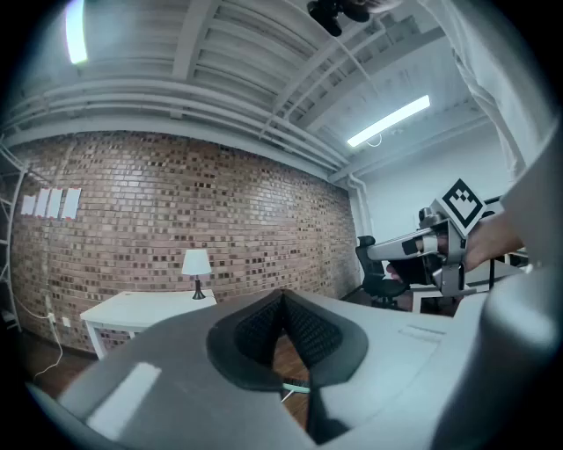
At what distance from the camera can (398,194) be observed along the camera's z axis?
208.8 cm

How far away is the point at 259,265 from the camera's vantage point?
55.58 inches

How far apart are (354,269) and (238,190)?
8.999ft

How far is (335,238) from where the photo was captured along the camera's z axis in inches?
93.46

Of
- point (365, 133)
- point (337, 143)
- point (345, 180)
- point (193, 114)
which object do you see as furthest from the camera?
point (345, 180)

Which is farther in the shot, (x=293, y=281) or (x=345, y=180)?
(x=345, y=180)

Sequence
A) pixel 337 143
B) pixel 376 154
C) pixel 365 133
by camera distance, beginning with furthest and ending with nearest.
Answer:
pixel 337 143
pixel 376 154
pixel 365 133

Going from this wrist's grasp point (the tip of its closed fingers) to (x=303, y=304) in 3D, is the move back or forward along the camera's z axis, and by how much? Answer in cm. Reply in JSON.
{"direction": "back", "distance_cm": 2.9}

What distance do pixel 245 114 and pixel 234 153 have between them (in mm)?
604

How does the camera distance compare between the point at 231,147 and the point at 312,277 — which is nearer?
the point at 231,147

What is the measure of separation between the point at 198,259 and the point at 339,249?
2305 millimetres

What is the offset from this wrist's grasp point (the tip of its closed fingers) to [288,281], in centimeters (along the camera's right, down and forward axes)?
(8.8, 65.9, 147.1)

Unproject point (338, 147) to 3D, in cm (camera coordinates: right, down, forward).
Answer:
(120.6, -162.5, 241.3)

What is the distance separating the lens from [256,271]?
1.38 metres

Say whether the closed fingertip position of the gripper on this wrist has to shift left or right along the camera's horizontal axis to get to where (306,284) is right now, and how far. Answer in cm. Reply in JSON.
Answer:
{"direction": "right", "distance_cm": 35.7}

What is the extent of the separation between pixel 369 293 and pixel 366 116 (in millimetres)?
2816

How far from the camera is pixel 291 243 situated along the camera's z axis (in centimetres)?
174.2

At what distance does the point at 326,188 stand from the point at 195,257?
252.6 centimetres

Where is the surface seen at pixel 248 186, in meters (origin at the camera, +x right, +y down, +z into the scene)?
(-0.383, -0.459, 1.539)

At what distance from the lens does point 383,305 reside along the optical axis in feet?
4.72

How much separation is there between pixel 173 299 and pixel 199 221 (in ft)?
2.31

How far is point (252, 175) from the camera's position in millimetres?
1602

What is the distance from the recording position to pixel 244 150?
161.6cm

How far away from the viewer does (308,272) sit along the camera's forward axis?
71.06 inches

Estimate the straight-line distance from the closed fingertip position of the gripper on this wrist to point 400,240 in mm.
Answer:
165

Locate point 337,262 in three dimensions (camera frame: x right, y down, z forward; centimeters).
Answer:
(103.6, 68.5, 226.0)
